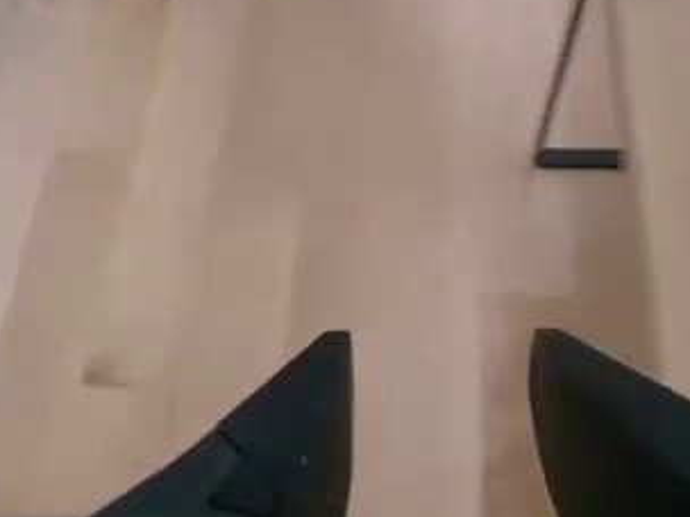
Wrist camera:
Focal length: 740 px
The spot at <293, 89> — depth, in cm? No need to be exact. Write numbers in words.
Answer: forty-two centimetres
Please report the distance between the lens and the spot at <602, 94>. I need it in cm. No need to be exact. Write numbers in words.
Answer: forty-one centimetres
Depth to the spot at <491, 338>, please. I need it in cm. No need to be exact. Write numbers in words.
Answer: thirty-five centimetres
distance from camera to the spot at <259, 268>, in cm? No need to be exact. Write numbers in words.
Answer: thirty-eight centimetres
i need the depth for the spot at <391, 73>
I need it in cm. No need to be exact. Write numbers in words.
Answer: forty-two centimetres
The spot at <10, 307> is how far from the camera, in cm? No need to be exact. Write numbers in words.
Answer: thirty-eight centimetres
